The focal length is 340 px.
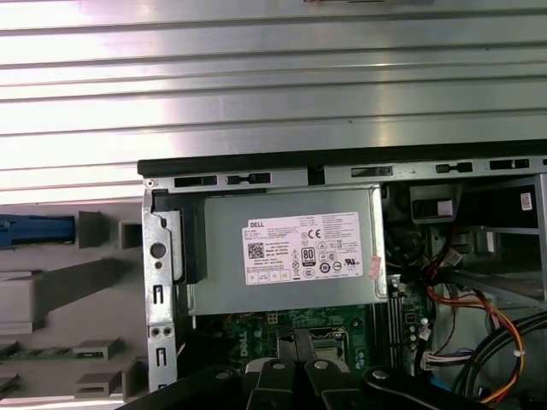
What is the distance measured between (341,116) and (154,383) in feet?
1.046

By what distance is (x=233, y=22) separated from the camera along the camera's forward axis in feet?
1.270

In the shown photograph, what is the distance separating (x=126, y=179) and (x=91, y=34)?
0.173 meters

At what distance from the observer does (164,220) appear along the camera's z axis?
0.207 metres

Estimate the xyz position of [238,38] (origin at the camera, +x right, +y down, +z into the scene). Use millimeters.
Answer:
(-41, -197, 387)

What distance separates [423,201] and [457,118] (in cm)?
22.2

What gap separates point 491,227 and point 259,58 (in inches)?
11.58

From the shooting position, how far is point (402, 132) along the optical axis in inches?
15.28

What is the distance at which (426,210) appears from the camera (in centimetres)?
22.7

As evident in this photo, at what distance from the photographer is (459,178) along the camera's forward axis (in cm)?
22.0

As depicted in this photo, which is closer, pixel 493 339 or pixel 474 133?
pixel 493 339

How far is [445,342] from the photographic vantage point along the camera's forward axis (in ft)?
1.162

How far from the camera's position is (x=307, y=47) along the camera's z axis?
0.389 metres

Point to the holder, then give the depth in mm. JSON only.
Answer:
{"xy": [15, 302], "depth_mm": 229}

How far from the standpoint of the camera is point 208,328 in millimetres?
351

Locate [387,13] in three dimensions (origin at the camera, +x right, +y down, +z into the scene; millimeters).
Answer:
(133, -230, 392)

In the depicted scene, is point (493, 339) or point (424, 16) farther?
point (424, 16)

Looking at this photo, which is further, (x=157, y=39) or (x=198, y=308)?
(x=157, y=39)
